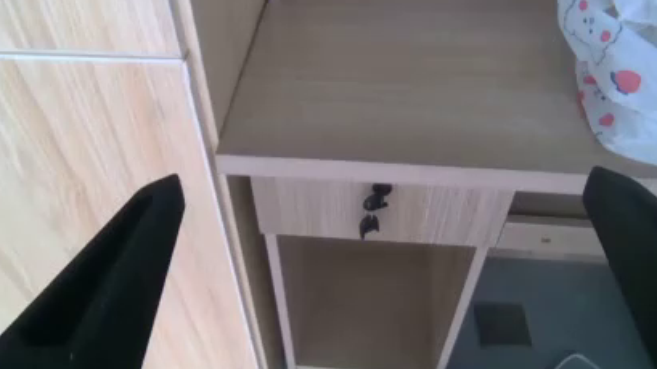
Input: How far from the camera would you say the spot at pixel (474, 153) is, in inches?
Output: Its depth is about 21.4 inches.
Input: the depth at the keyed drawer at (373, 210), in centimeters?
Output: 57.5 centimeters, roughly.
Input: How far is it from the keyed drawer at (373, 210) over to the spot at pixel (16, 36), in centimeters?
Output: Straight line: 36.7 centimeters.
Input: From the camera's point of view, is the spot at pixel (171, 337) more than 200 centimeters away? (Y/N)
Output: N
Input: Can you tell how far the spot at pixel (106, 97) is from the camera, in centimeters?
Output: The spot at pixel (106, 97) sits about 48.4 centimeters away.
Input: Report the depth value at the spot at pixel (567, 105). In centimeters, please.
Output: Around 59.8 centimeters.
